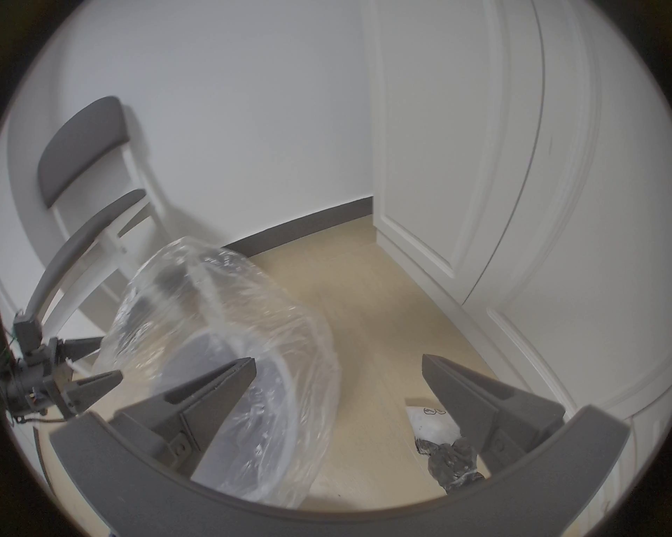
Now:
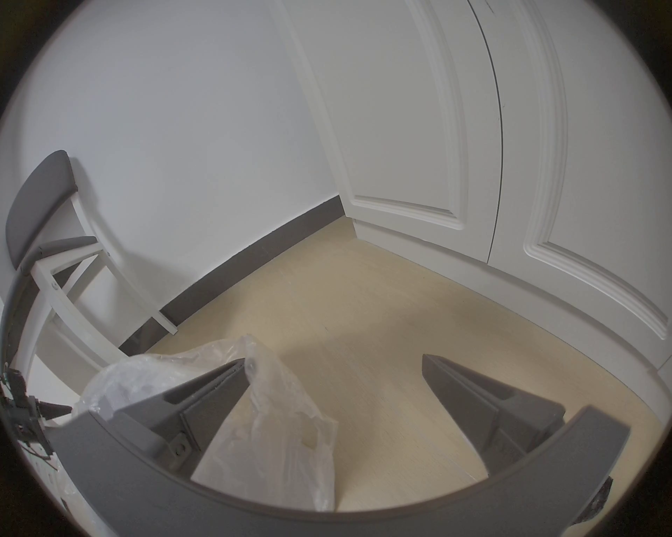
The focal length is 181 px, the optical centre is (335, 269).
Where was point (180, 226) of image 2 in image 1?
[227, 194]
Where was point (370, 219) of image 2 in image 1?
[391, 236]
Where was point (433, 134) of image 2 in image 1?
[456, 210]
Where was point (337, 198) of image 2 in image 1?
[369, 199]
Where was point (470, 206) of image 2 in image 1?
[462, 266]
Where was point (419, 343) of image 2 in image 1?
[397, 341]
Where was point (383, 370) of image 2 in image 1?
[368, 352]
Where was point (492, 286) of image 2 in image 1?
[460, 321]
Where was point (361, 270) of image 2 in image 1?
[372, 273]
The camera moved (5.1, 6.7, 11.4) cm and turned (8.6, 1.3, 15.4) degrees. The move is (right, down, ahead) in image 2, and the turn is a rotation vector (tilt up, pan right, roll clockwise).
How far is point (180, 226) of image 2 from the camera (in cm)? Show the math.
Match in image 1: (227, 194)
Lens distortion: too large to triangulate
Depth by eye ≈ 45.4 cm
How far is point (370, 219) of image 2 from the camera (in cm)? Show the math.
Match in image 1: (391, 236)
Lens distortion: small
Corrected for the turn = (391, 236) rotated by (-8.6, -1.3, -15.4) degrees = (379, 251)
Disparity in y = 251 - 219 = 32 px
Pixels from centre = 251 - 269 = -18 px
Depth = (focal length × move down - pixels from centre × move ahead) / disparity = (181 × 6.7 - (-18) × 11.4) / 32 = (1212.7 - (-205.2)) / 32 = 1417.9 / 32 = 44.3 cm
